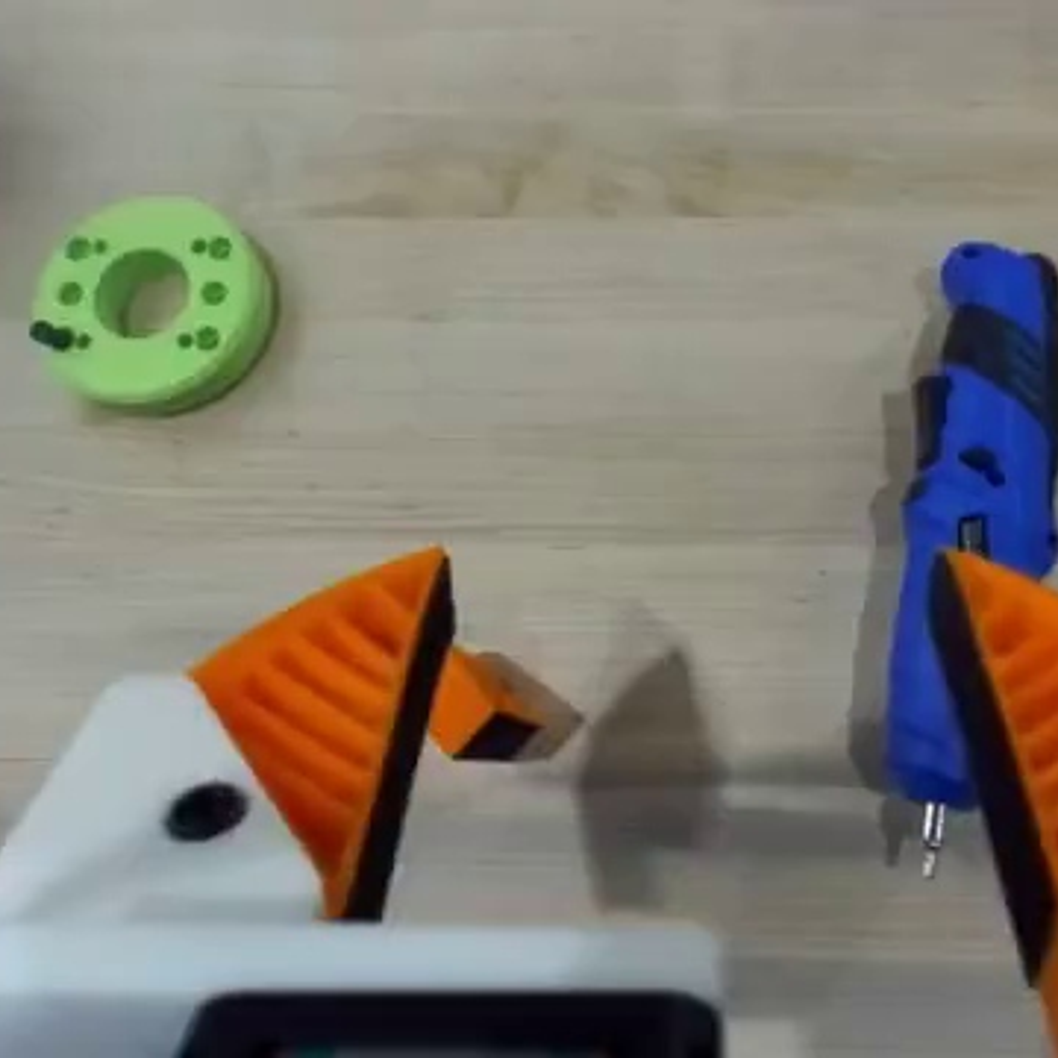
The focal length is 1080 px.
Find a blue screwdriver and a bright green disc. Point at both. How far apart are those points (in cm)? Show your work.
Blue screwdriver: at (994, 395), depth ≈ 37.6 cm
Bright green disc: at (157, 371), depth ≈ 40.8 cm
Gap in the image plane ≈ 30.9 cm
Depth gap = 40.8 - 37.6 = 3.2 cm
Total distance = sqrt(gap in the image plane^2 + depth gap^2) = sqrt(30.9^2 + 3.2^2) = 31.1 cm
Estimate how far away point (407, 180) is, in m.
0.447
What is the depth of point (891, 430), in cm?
41.3
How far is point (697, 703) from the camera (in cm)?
39.2
